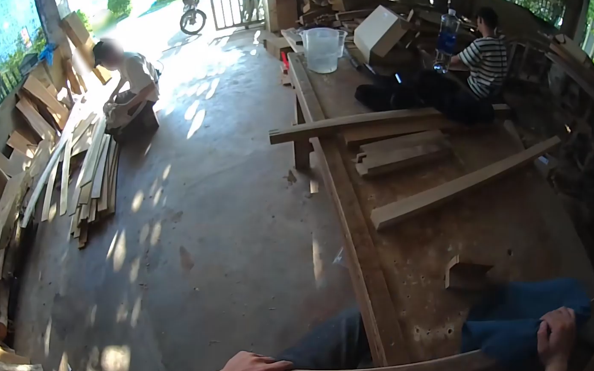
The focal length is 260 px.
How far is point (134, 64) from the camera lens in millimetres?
1485

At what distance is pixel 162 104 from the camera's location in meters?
2.077

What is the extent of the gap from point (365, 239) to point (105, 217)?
5.225 ft

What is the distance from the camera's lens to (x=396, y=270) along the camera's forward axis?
0.493 m

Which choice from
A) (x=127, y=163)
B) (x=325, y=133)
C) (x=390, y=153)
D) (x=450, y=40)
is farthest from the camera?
(x=127, y=163)

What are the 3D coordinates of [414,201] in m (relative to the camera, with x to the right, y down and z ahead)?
(0.268, 0.036, 0.562)

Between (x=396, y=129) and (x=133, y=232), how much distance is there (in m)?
1.431

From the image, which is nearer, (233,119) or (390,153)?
(390,153)

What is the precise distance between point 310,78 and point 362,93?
246mm

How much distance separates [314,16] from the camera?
2.588 metres

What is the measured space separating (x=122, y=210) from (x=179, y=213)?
46.4cm

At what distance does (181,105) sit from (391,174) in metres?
2.039

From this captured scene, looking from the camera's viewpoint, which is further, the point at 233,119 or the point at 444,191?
the point at 233,119

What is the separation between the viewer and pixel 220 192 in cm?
140.9

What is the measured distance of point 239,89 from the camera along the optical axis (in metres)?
2.174

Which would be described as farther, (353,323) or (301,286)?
(301,286)

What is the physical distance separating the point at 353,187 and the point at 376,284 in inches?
9.60

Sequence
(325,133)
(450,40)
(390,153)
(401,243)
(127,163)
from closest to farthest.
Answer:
(401,243) → (390,153) → (325,133) → (450,40) → (127,163)

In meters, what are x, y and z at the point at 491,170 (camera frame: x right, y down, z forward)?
(0.553, -0.040, 0.601)

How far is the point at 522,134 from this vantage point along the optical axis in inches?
60.25

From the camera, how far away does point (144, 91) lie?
1.658m

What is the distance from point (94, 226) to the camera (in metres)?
1.261

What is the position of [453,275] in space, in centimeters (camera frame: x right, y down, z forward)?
(32.5, 18.8, 45.4)
